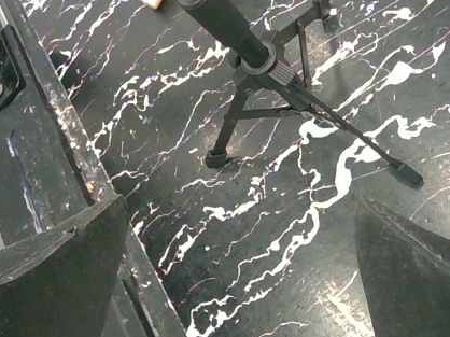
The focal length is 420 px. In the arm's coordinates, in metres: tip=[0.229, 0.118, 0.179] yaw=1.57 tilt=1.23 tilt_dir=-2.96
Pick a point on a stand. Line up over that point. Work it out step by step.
Stand: pixel (257, 59)
Where the gripper would land: (351, 248)
Gap right in the image ≈ -0.021 m
Gap up in the image ≈ 0.097 m
Image right, in the arm's axes = (cos(yaw), sin(yaw)) = (cos(1.57), sin(1.57)) = (0.001, 1.000)
Image up, in the arm's axes = (-sin(yaw), cos(yaw)) = (-1.000, 0.001)
Move = gap right · image right + gap up · image up = -0.021 · (0.001, 1.000) + 0.097 · (-1.000, 0.001) = (-0.097, -0.021) m
Goal = tip + move = (0.229, 0.118) + (-0.097, -0.021) = (0.132, 0.097) m
Length of the move = √((-0.097)² + (-0.021)²) = 0.099 m
Lined up before moving (within 0.02 m)? 0.099 ≥ 0.02, so no
